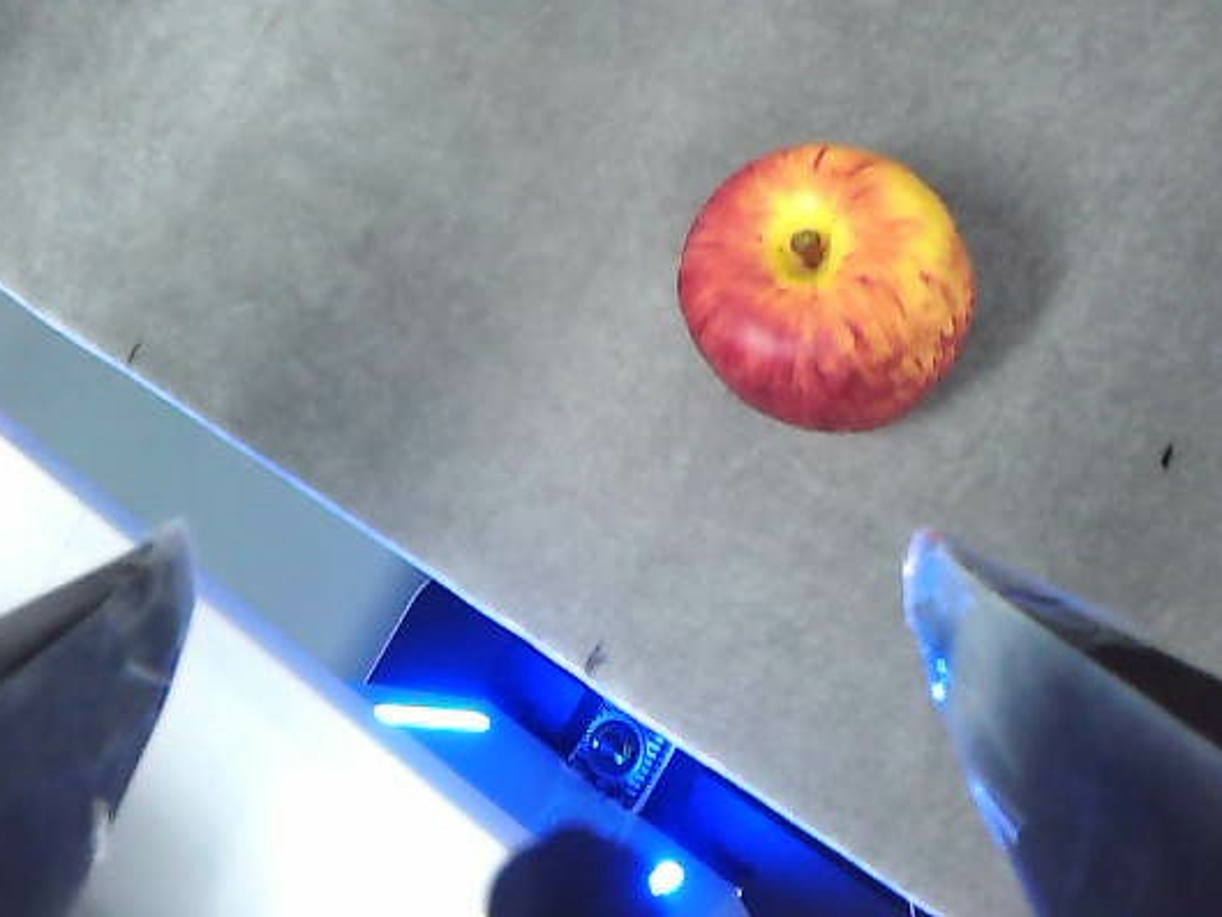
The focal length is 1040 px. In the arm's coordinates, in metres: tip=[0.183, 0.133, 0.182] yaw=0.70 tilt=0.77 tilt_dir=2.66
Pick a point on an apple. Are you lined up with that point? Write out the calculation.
Apple: at (825, 287)
Going straight down, the gripper lands at: (769, 648)
Offset right in the picture ≈ 0.028 m
Offset up in the picture ≈ 0.078 m
Picture right, in the arm's axes = (cos(yaw), sin(yaw)) = (cos(0.70), sin(0.70)) = (0.765, 0.644)
Picture up, in the arm's axes = (-sin(yaw), cos(yaw)) = (-0.644, 0.765)
Move = offset right × picture right + offset up × picture up = 0.028 × (0.765, 0.644) + 0.078 × (-0.644, 0.765) = (-0.029, 0.078) m
New position = tip + move = (0.183, 0.133) + (-0.029, 0.078) = (0.154, 0.211) m
Length of the move = √((-0.029)² + 0.078²) = 0.083 m
Lined up (within 0.02 m)? 0.083 ≥ 0.02, so no
